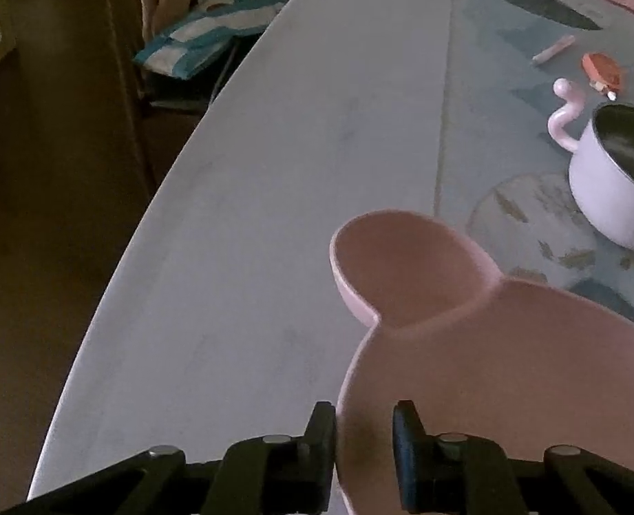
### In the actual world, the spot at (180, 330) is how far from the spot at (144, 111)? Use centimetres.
About 77.7 centimetres.

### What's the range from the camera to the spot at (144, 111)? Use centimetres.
Somewhere near 94.2 centimetres.

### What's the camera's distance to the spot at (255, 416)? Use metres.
Roughly 0.261 metres.

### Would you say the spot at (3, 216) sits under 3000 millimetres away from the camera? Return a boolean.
True

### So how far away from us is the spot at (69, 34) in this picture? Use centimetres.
I'd say 188.4 centimetres.

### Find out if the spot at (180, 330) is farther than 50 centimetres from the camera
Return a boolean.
False

